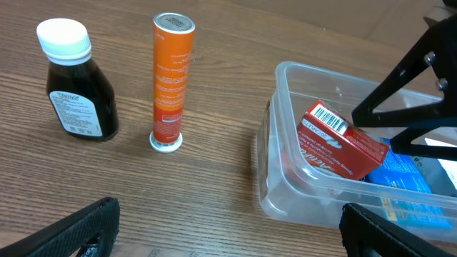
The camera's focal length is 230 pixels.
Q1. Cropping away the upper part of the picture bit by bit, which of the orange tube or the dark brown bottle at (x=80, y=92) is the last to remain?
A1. the dark brown bottle

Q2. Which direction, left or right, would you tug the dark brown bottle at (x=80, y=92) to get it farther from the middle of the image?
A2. left

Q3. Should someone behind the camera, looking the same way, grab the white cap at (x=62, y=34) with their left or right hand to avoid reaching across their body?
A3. left

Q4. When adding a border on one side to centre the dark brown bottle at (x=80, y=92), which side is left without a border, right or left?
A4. right

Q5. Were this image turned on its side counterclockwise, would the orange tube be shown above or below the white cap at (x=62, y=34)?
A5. above

